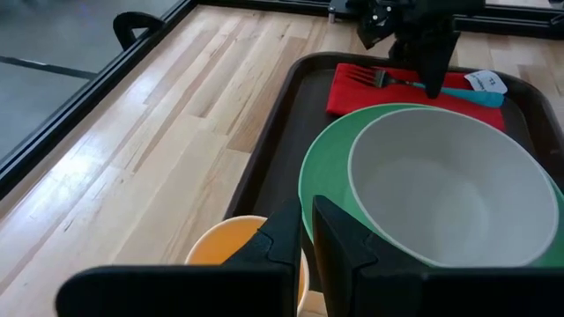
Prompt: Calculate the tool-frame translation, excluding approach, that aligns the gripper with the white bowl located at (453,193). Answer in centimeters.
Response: You'd move 17.2 centimeters to the right and 8.2 centimeters down.

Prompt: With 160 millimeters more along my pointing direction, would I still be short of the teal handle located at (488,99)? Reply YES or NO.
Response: YES

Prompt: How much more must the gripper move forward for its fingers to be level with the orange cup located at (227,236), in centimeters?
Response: Approx. 8.9 centimeters.

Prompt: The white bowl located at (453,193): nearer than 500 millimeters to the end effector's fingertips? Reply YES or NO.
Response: YES

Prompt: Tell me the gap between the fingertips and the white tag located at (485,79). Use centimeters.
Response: Something like 42.0 centimeters.

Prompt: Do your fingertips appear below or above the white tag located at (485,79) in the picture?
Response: In the picture, the fingertips are below the white tag located at (485,79).

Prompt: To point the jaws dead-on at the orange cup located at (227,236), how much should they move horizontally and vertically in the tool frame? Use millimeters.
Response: The in-plane displacement from the gripper axis to the orange cup located at (227,236) amounts to 54 millimeters to the left and 74 millimeters down.

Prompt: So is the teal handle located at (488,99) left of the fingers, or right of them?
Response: My answer: right.

